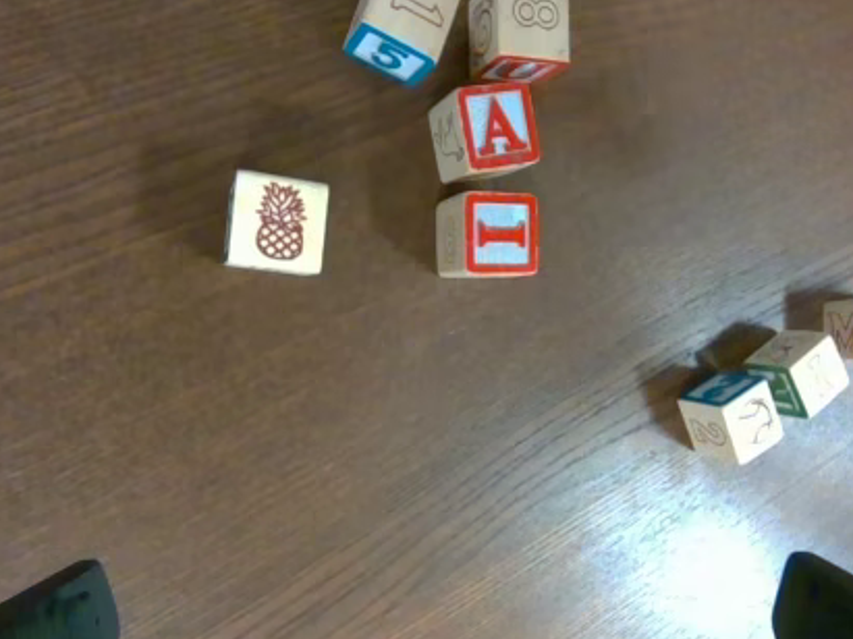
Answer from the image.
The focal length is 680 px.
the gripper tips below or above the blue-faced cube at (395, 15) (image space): below
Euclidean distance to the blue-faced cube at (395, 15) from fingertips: 20.6cm
